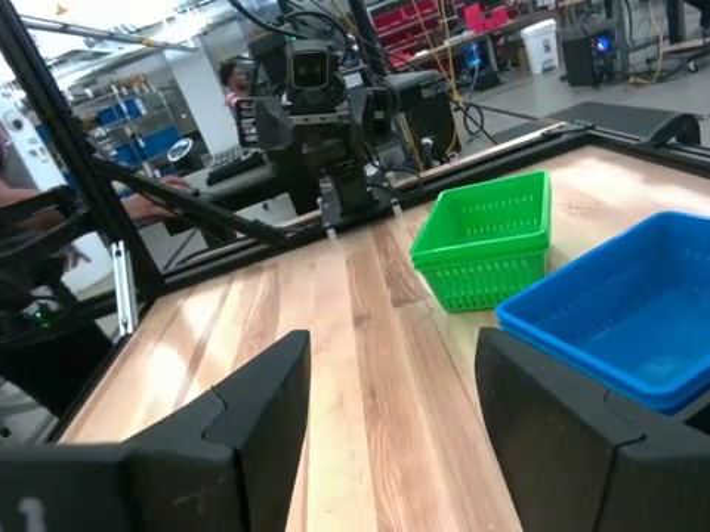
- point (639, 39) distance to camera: 326.8 centimetres
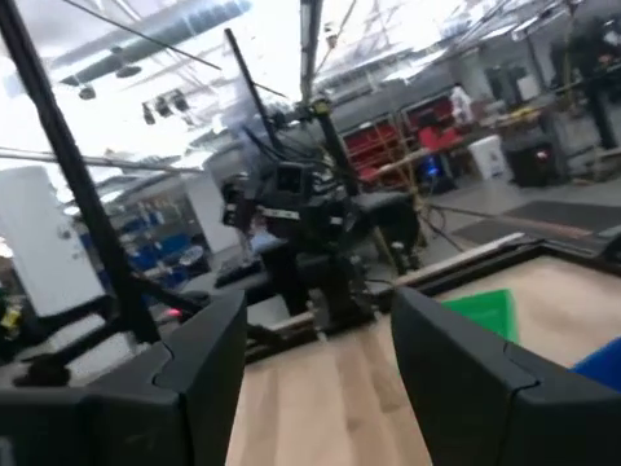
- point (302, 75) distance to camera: 431.4 centimetres
